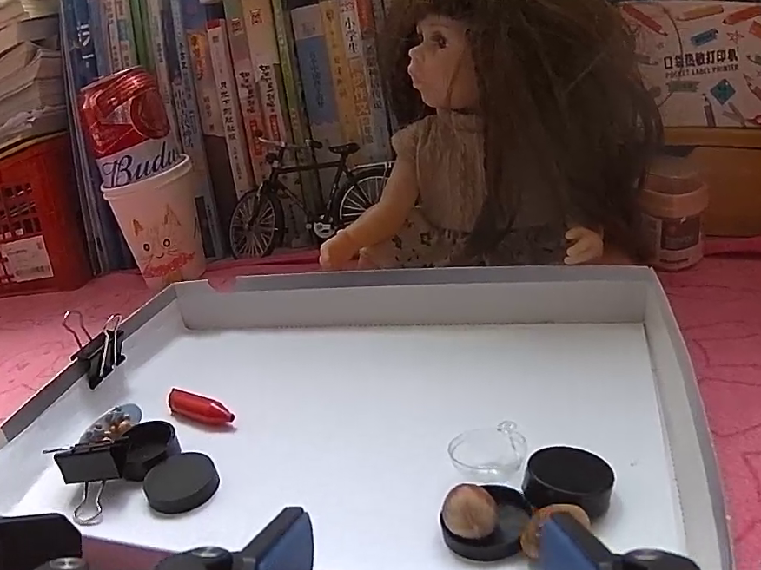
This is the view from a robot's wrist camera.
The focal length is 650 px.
how far away is the black cap from the camera in this shot
Reply in plain English. It's about 228 mm away.
Would a 40 mm slot accommodate the nut widthwise? yes
In the actual world, the nut near (473, 511) is how far from the black cap near (568, 481)? Reply in plain English. I'd say 37 mm.
